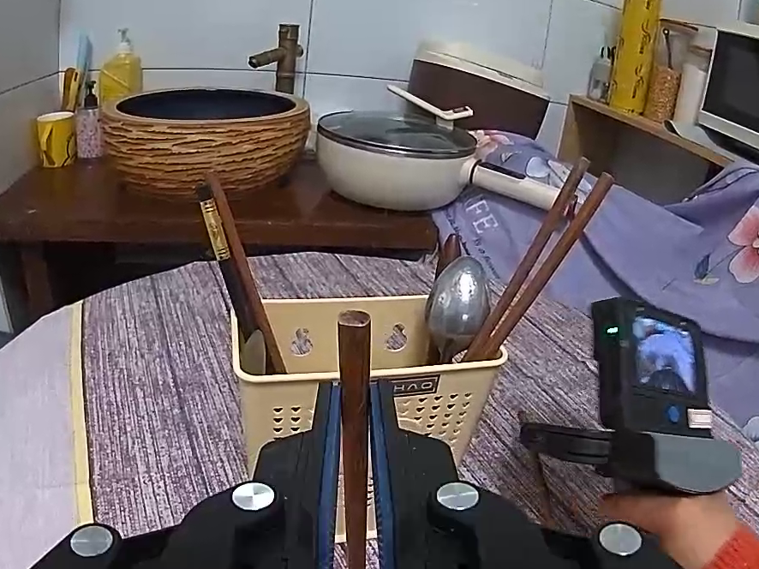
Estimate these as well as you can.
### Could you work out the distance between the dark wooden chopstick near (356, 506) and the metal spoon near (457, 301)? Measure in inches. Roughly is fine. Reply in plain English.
~7 in

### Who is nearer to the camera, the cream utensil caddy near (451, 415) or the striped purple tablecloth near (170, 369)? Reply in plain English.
That would be the cream utensil caddy.

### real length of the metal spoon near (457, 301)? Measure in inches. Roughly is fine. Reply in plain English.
It comes to about 2 in.

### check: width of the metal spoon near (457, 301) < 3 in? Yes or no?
yes

